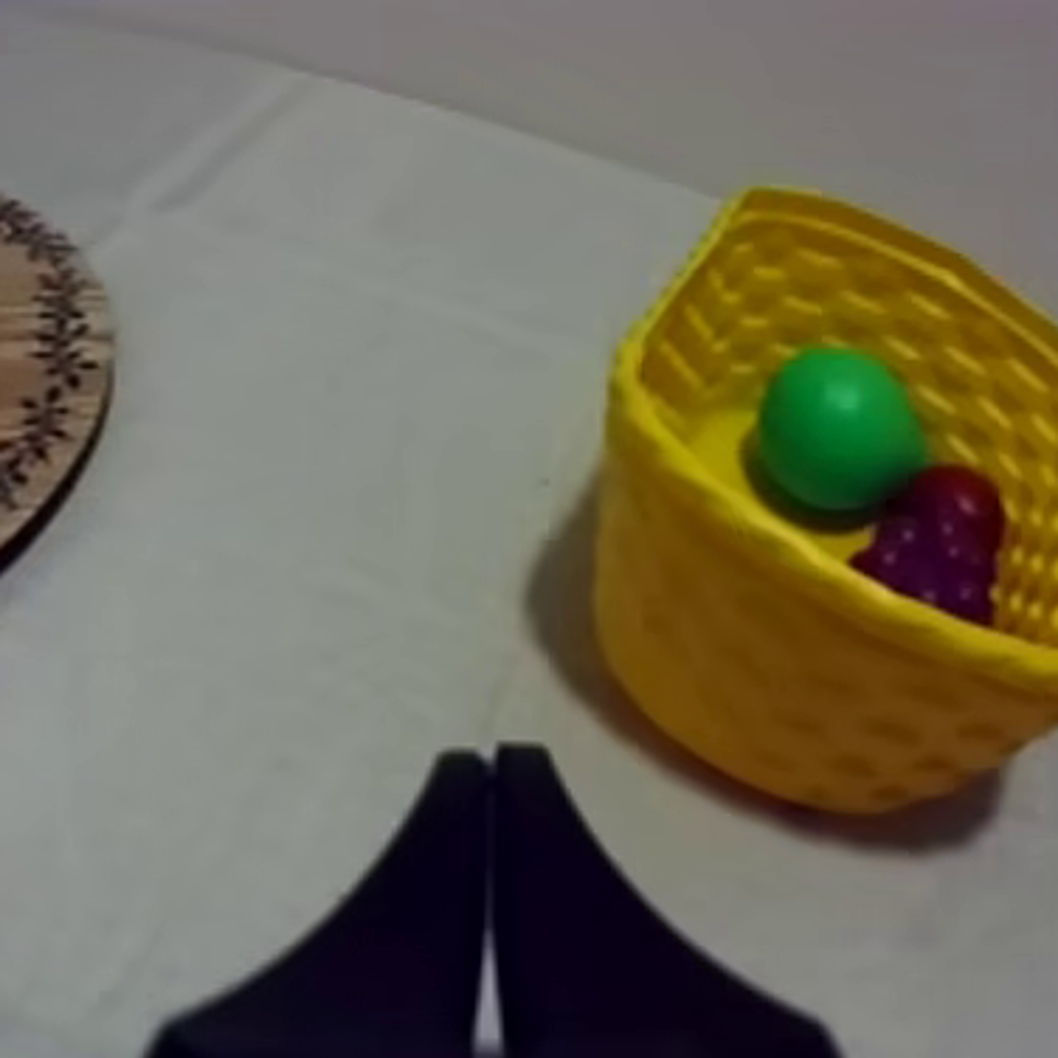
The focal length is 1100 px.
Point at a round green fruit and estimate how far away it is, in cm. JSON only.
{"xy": [842, 431], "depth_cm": 41.1}
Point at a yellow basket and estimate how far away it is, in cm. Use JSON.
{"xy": [853, 699], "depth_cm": 28.1}
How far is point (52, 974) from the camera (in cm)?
23.8
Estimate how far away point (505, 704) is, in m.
0.337
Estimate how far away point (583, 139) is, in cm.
62.5
